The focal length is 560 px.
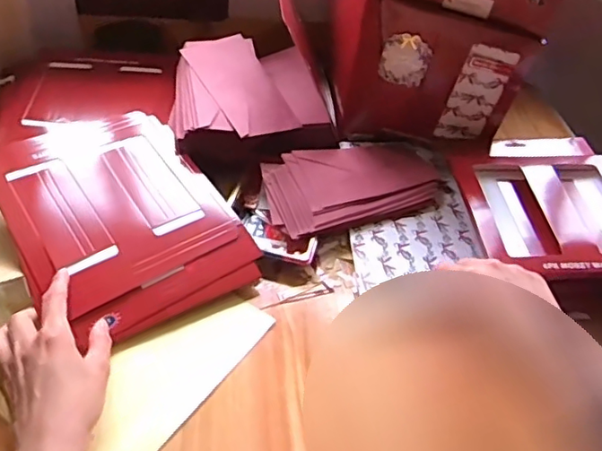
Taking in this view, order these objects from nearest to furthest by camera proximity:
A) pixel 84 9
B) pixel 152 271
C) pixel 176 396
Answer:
pixel 176 396, pixel 152 271, pixel 84 9

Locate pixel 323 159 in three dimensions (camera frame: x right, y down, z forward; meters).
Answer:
(0.028, -0.083, 0.685)

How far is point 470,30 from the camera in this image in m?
0.644

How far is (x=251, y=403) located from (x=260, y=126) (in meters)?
0.317

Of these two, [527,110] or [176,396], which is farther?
[527,110]

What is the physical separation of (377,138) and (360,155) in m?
0.065

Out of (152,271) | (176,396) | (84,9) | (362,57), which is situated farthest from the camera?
(84,9)

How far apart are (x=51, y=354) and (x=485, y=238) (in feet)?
1.390

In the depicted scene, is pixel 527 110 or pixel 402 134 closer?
pixel 402 134

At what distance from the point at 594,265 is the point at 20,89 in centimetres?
74.1

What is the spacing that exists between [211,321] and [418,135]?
1.263ft

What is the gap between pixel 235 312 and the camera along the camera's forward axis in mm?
568

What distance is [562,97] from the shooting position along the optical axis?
5.659ft

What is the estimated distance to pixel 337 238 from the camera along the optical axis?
25.62 inches

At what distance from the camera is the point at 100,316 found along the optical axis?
530 millimetres

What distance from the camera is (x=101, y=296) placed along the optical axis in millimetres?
537

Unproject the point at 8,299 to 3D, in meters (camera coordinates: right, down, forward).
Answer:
(-0.294, 0.072, 0.579)

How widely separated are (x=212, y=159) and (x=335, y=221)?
0.167 meters

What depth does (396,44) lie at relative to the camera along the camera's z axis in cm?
66.0

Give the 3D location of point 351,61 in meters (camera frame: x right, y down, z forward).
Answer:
(0.065, -0.211, 0.703)

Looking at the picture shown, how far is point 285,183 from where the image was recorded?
2.129ft

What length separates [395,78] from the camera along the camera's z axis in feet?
2.277
